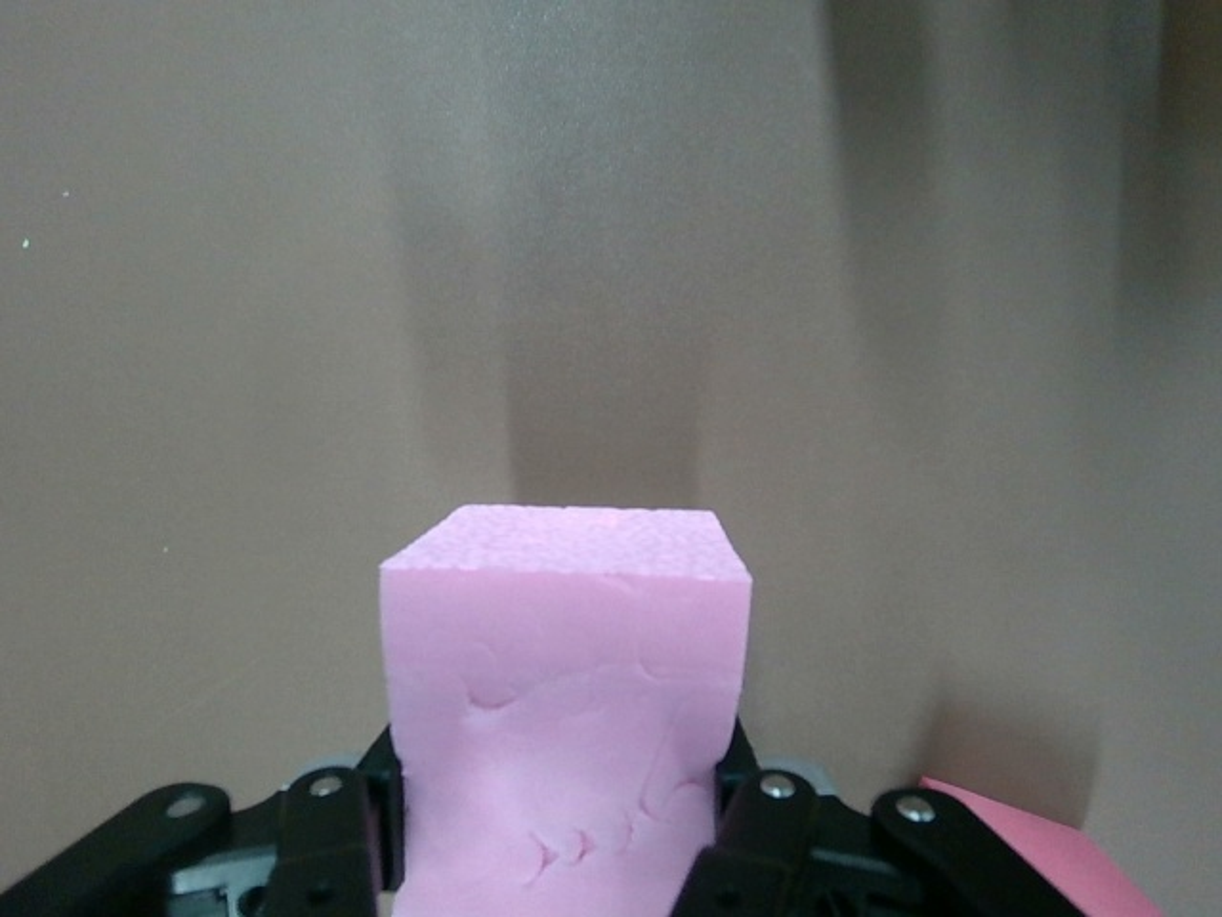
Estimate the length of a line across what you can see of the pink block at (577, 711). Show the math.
Physical span ≈ 5.7 cm
Endpoints: (390, 711), (734, 711)
Span in the image = 734 - 390 = 344 px
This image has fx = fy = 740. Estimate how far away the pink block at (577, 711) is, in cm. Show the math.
Distance from the camera = focal length · physical span / span in the image = 740 · 5.7 / 344 = 12.3 cm
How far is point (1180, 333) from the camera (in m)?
0.234
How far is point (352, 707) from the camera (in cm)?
26.0
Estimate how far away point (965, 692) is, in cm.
25.0
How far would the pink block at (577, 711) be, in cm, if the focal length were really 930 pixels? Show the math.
Distance from the camera = focal length · physical span / span in the image = 930 · 5.7 / 344 = 15.4 cm
